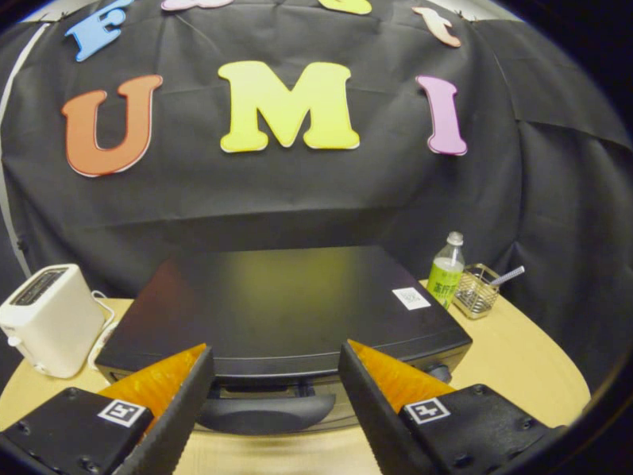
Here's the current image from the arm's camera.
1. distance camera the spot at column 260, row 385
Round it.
15 centimeters.
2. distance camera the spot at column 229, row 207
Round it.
60 centimeters.
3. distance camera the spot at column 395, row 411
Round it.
7 centimeters.
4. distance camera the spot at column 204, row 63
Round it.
49 centimeters.
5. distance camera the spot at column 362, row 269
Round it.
31 centimeters.
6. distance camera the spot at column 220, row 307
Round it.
22 centimeters.
